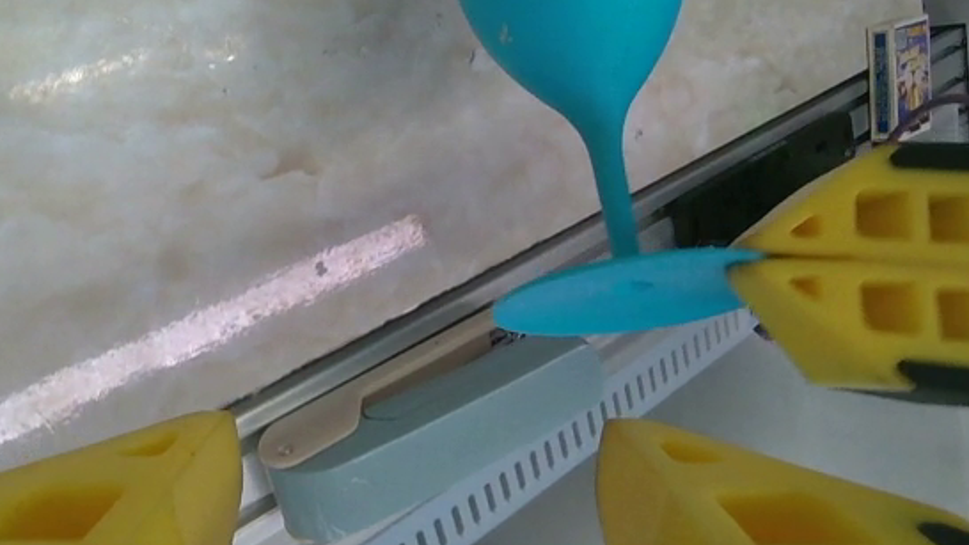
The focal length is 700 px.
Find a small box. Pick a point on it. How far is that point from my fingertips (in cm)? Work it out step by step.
Where the fingertips would meet: at (420, 448), depth ≈ 9.4 cm
Small box: at (900, 41), depth ≈ 52.6 cm
Ahead = object depth - fingertip depth = 52.6 - 9.4 = 43.2 cm
Right of the fingertips ≈ 37.0 cm
Down from the fingertips ≈ -15.0 cm
Total distance = √(ahead² + right² + down²) = √(43.2² + 37.0² + (-15.0)²) = 58.8 cm
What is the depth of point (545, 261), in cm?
37.7
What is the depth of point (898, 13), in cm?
55.7
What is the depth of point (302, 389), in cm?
30.6
